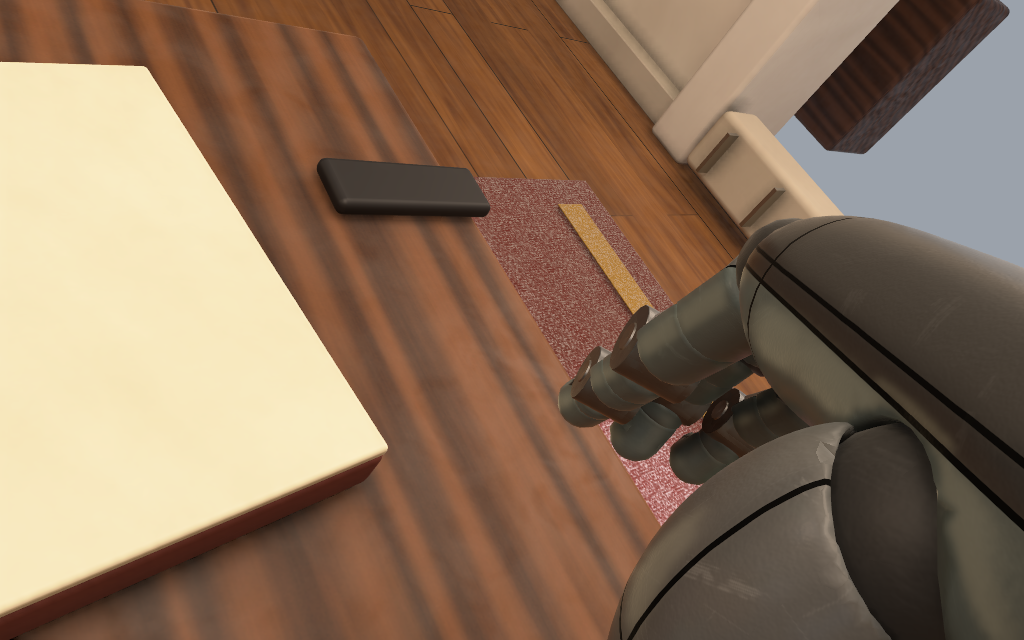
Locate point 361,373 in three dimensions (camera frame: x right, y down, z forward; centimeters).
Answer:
(-9.2, 3.3, 47.0)

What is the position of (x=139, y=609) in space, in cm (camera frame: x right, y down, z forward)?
(-16.0, 12.4, 32.9)

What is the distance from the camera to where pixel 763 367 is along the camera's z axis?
0.12 metres

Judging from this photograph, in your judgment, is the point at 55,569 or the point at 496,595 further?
the point at 496,595

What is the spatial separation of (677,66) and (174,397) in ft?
6.65

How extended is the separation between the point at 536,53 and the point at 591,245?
0.76 meters

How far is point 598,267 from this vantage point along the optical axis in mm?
1500

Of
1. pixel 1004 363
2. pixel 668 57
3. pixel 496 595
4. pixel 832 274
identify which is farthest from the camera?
pixel 668 57

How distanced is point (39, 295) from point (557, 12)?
7.162ft

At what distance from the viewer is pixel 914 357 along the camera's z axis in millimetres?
86

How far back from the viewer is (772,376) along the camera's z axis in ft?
0.39

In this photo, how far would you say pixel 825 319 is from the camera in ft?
0.34

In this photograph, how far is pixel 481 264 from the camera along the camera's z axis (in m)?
0.60

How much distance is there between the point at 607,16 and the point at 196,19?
181.5 centimetres

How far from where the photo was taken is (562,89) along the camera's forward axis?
1.98 metres

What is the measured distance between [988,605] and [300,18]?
1691 mm

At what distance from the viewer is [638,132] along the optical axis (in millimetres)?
2044

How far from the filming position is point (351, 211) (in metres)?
0.55

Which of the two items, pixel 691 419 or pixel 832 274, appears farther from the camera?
pixel 691 419

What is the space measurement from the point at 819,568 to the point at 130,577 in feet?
1.03

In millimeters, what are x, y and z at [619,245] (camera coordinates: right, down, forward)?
(223, -155, 1593)

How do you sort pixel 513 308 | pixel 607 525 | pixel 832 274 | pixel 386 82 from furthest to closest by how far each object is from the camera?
pixel 386 82 → pixel 513 308 → pixel 607 525 → pixel 832 274

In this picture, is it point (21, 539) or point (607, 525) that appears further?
point (607, 525)
